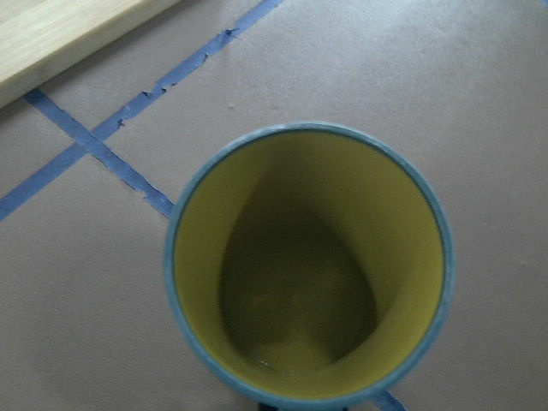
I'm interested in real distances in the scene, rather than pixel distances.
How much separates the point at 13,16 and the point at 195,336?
0.23m

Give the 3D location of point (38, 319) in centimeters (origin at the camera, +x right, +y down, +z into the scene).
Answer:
(-11.3, 5.4, 19.0)

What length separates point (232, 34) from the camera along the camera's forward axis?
284mm

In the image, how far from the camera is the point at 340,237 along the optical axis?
8.02 inches

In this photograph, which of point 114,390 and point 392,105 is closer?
point 114,390

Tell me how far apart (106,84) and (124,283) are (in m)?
0.13

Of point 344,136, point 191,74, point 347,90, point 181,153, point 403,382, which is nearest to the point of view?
point 344,136

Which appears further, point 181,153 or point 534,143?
point 534,143

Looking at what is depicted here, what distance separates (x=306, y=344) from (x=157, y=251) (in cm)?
9.2

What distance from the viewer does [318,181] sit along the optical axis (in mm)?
163

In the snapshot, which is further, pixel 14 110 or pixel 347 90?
pixel 347 90

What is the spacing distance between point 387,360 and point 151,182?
161 mm

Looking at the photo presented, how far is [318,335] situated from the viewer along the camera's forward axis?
0.20 meters

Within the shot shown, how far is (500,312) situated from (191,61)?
0.832 ft

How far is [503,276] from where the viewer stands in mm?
253

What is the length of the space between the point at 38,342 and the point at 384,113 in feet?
0.82

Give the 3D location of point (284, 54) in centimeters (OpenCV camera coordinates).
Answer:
(0.7, -11.1, 28.7)

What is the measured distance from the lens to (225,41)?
0.918 feet

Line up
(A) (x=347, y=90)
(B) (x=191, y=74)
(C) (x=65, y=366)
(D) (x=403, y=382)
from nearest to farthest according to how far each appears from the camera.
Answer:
(C) (x=65, y=366)
(D) (x=403, y=382)
(B) (x=191, y=74)
(A) (x=347, y=90)

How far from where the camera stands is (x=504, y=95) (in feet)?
1.04

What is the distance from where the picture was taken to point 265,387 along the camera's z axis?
0.11m

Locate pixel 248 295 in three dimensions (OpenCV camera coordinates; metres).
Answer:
(-0.013, 0.046, 0.206)

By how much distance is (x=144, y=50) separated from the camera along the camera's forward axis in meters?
0.26
